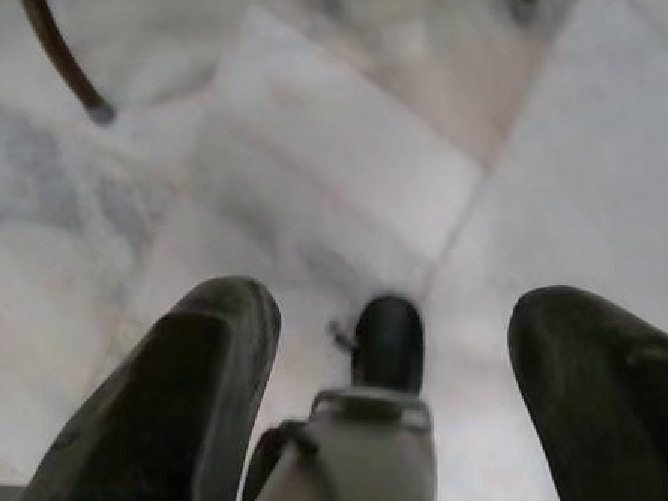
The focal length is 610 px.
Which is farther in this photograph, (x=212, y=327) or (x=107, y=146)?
(x=107, y=146)

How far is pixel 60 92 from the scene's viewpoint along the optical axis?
2.227 feet

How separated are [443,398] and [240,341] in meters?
0.570

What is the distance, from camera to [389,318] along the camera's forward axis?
61.3 centimetres

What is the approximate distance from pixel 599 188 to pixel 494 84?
15.4 centimetres

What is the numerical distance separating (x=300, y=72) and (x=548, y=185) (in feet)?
0.949

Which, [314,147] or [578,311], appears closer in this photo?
[578,311]

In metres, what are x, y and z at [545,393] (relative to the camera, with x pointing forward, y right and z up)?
(0.089, 0.032, -0.022)

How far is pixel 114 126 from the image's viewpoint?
26.38 inches

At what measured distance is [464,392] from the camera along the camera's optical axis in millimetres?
613

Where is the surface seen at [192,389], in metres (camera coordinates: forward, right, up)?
(0.064, -0.015, -0.015)

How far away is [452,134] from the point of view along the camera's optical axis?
2.079 feet

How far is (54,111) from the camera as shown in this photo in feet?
2.226

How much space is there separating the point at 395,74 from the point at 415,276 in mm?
217

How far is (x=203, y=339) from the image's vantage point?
0.235 ft

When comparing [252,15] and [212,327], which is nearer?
[212,327]

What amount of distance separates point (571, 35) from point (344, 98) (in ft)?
0.810

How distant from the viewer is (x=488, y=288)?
0.619 metres

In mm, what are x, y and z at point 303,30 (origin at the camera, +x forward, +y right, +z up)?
(655, -33, 238)

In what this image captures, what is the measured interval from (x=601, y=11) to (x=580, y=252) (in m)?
0.255

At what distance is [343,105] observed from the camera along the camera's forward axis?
64.6cm
